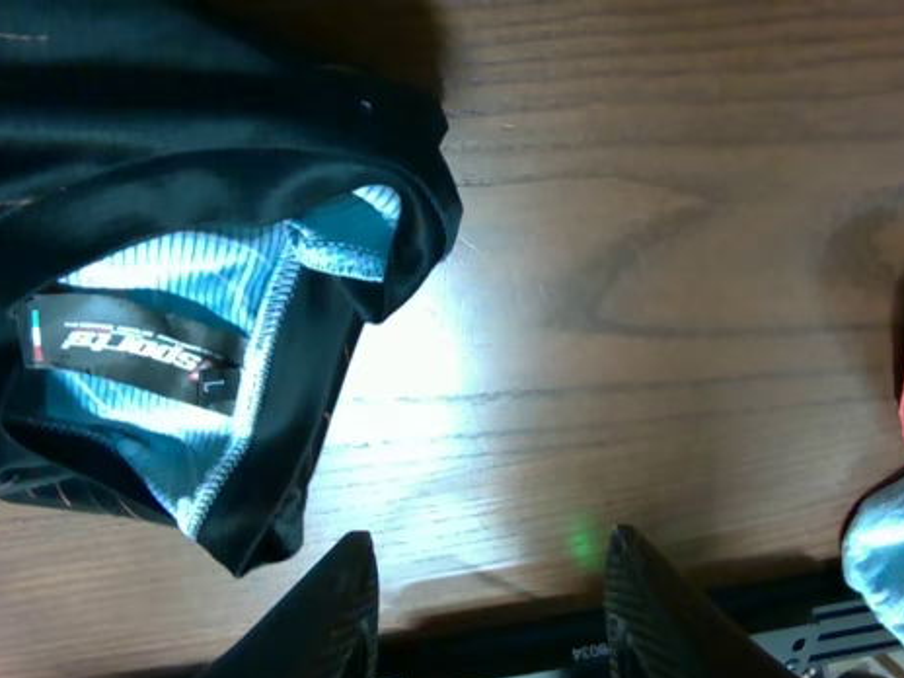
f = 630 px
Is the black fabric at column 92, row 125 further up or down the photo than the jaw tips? In the photo, the black fabric at column 92, row 125 appears further up.
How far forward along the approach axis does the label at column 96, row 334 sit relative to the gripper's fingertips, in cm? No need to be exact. Estimated 7 cm.
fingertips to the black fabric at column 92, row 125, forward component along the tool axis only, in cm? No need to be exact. 5 cm ahead.
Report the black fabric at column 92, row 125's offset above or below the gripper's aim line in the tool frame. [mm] It's 60 mm up in the gripper's frame.
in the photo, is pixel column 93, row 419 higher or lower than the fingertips Pixel column 93, row 419 is higher in the photo.
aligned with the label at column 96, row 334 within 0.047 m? No
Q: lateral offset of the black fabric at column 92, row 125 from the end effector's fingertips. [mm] Looks like 74 mm left.
